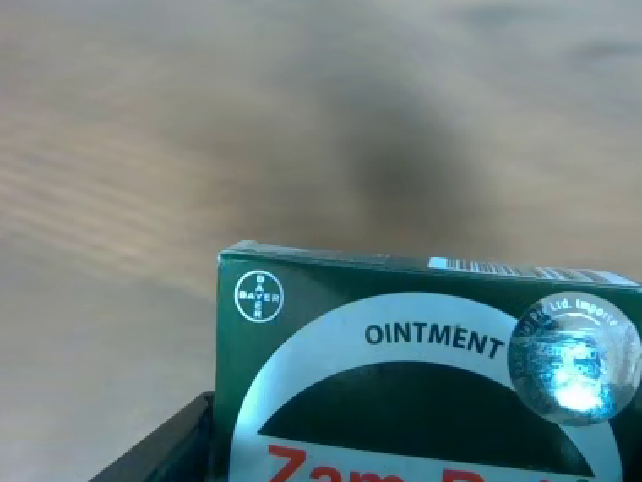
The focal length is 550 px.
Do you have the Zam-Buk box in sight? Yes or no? yes
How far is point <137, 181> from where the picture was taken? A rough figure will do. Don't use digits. three hundred forty-one millimetres
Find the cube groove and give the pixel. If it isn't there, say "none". none
